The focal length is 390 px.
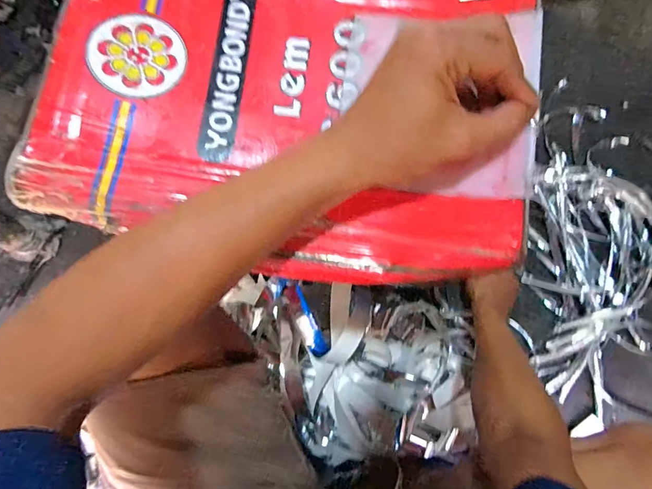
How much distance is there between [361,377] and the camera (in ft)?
1.96

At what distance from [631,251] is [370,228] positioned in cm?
59.4

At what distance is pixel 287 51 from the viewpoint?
295 mm

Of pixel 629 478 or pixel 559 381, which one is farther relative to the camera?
pixel 559 381

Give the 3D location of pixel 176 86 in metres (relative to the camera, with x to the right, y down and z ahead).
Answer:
(-0.112, -0.120, 0.297)

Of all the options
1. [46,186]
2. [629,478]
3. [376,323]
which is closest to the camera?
[46,186]

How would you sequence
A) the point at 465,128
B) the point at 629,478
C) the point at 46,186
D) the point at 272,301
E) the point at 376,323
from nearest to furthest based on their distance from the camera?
the point at 465,128
the point at 46,186
the point at 629,478
the point at 376,323
the point at 272,301

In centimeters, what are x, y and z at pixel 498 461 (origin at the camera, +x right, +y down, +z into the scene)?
(16.7, 20.7, 38.0)

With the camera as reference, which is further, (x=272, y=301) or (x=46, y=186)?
(x=272, y=301)

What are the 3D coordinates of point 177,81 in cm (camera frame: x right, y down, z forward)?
(-11.2, -12.4, 29.8)

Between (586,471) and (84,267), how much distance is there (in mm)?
478

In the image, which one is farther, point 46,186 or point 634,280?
point 634,280

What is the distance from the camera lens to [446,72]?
0.20 m

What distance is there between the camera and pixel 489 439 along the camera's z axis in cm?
39.8

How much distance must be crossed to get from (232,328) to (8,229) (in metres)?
0.48

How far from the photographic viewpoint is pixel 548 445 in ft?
1.18

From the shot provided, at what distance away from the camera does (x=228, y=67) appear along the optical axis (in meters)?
0.30

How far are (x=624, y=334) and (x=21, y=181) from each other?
795 millimetres

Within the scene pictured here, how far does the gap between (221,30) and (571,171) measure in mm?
629

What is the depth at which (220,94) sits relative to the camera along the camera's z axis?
11.75 inches

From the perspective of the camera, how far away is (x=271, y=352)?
65.3 centimetres

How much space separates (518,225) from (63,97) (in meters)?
0.32

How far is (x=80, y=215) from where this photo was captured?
282 millimetres
